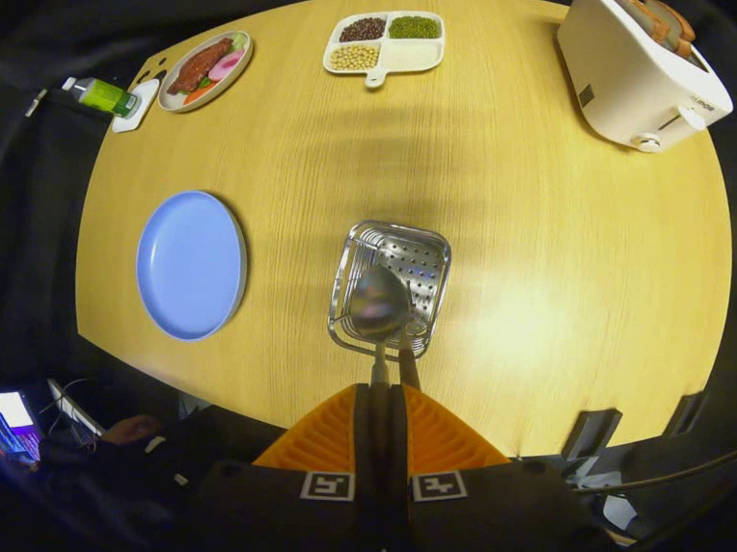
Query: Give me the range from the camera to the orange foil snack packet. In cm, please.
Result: not in the image
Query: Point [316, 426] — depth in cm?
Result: about 10.4 cm
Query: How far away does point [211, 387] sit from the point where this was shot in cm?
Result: about 38.4 cm
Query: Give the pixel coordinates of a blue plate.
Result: [191, 264]
